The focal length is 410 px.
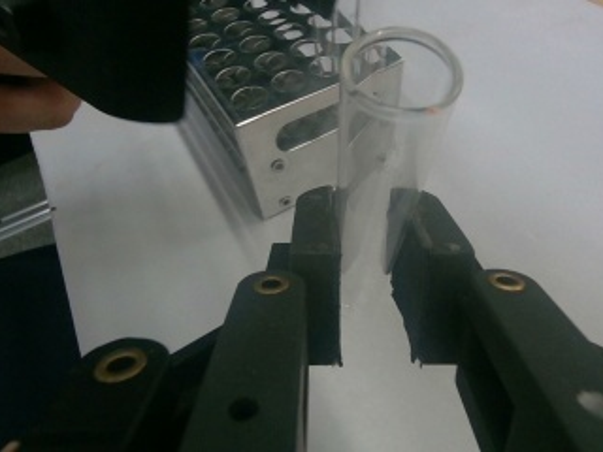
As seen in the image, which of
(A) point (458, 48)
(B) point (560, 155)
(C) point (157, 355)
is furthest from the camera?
(A) point (458, 48)

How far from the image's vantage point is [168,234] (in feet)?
0.87

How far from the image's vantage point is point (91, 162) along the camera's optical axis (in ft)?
1.04

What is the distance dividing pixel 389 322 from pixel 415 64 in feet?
0.54

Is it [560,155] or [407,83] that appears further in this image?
[560,155]

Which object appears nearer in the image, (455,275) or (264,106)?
(455,275)

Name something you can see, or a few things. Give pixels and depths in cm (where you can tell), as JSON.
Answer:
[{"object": "metal rack", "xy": [285, 104], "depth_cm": 21.0}, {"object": "clear glass test tube", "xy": [389, 142]}]

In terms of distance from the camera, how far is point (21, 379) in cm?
26.3

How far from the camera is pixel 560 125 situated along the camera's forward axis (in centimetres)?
27.5

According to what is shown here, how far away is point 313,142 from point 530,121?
0.17 metres

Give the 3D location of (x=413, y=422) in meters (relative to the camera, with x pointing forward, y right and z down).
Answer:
(0.178, 0.050, 0.088)

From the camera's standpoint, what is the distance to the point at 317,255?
7.6cm

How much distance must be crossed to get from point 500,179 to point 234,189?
175 millimetres

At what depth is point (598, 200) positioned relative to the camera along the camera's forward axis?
23.3 cm

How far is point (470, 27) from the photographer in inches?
14.35

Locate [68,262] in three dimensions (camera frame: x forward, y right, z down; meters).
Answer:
(0.263, -0.142, 0.023)

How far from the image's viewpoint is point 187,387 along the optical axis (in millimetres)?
66

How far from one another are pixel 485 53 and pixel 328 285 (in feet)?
1.11
